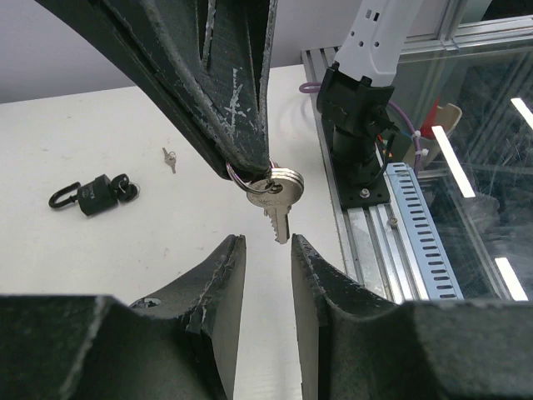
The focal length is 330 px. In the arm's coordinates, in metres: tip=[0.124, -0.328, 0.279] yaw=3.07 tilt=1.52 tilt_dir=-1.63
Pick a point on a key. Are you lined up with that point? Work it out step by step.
Key: at (278, 200)
Where the gripper would land, going straight down: (267, 242)
Offset right in the image ≈ 0.009 m
Offset up in the image ≈ -0.005 m (measured in the arm's xy plane; from this camera angle, the point appears above the landing spot)
Image right, in the arm's axes = (cos(yaw), sin(yaw)) = (cos(3.07), sin(3.07)) = (-0.997, 0.072)
Image up, in the arm's axes = (-sin(yaw), cos(yaw)) = (-0.072, -0.997)
Move = offset right × image right + offset up × image up = 0.009 × (-0.997, 0.072) + (-0.005) × (-0.072, -0.997) = (-0.009, 0.006) m
Goal = tip + move = (0.124, -0.328) + (-0.009, 0.006) = (0.115, -0.322) m
Distance to move = √((-0.009)² + 0.006²) = 0.011 m
Lined up (within 0.02 m)? 0.011 < 0.02, so yes
